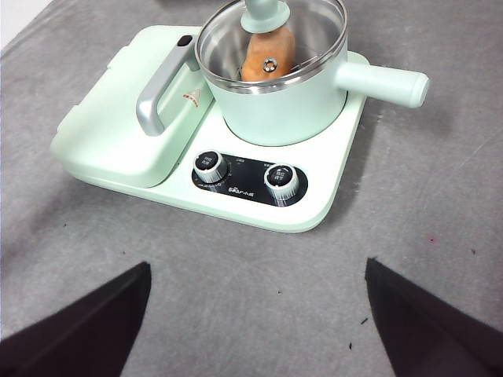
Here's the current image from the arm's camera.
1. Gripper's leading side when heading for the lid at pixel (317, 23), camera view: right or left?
Right
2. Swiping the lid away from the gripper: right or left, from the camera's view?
Right
